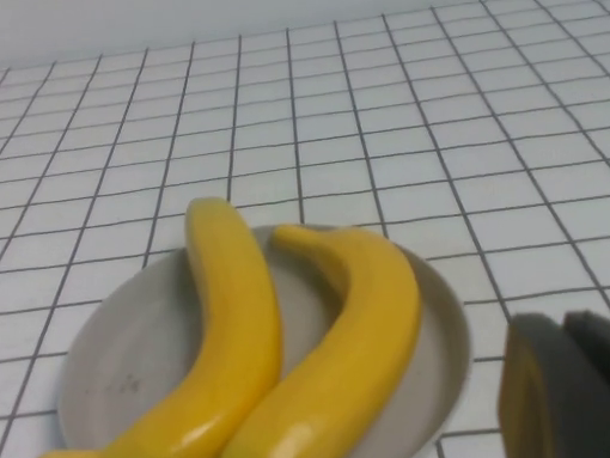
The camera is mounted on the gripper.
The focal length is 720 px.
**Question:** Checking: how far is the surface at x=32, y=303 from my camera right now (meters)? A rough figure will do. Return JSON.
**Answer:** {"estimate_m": 0.42}

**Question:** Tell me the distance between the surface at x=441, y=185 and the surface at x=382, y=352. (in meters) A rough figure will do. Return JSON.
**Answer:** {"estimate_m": 0.20}

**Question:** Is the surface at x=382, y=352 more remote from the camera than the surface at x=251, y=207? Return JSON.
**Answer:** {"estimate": false}

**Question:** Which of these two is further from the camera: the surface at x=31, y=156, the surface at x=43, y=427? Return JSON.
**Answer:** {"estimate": "surface at x=31, y=156"}

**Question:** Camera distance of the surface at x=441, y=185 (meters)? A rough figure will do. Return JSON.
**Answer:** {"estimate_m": 0.47}

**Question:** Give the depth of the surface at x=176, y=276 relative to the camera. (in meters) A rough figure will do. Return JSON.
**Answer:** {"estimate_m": 0.40}

